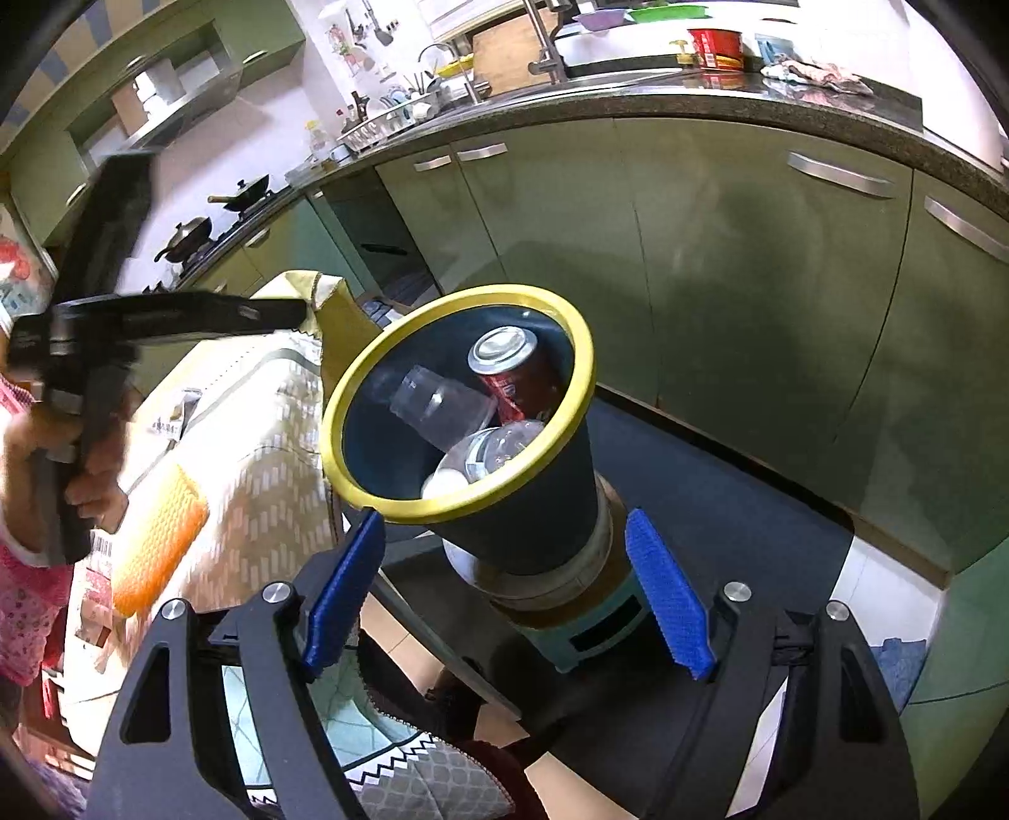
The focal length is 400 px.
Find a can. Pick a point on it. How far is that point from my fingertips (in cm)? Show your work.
Where the fingertips would meet: at (506, 521), depth ~ 12.9 cm
Can: at (506, 357), depth ~ 34.5 cm
Forward = object depth - fingertip depth = 34.5 - 12.9 = 21.6 cm
Right of the fingertips ~ 0.1 cm
Down from the fingertips ~ -8.5 cm
Total distance = sqrt(forward**2 + right**2 + down**2) = sqrt(21.6**2 + 0.1**2 + (-8.5)**2) = 23.2 cm
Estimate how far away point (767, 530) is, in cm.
73.8
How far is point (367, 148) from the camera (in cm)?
132.8
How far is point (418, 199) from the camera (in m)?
0.938
